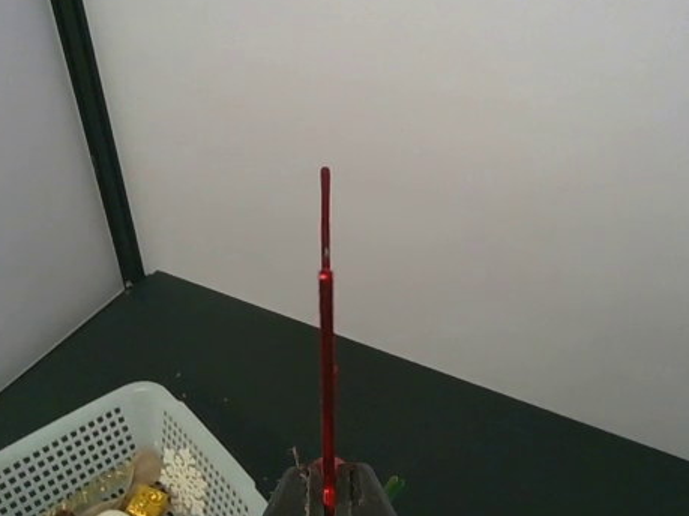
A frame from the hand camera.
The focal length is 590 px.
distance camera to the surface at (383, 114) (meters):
0.660
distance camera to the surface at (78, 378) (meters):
0.809
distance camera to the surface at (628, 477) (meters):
0.696
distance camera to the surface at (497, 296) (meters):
0.718
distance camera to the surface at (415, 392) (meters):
0.796
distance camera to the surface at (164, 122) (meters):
0.818
